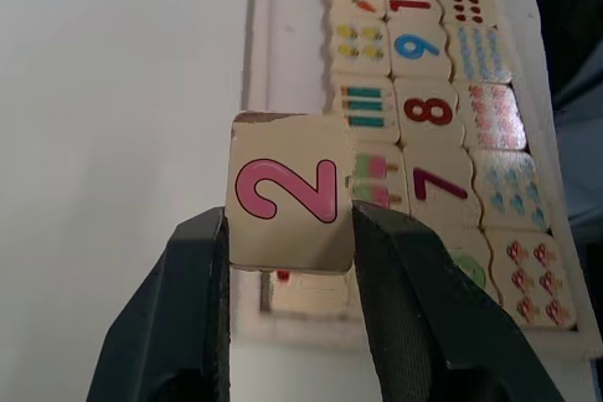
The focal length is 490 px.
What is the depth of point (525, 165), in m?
0.20
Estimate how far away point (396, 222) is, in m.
0.09
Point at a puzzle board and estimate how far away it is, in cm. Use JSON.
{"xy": [398, 46], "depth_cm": 22.9}
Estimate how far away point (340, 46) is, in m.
0.23
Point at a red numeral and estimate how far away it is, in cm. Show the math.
Location: (432, 104)
Opposite edges: (405, 112), (452, 112)
Size in the image = 452 - 405 = 47 px
Physical size ≈ 2.1 cm
Distance from the camera = focal length · physical size / size in the image = 490 · 2.1 / 47 = 21.9 cm
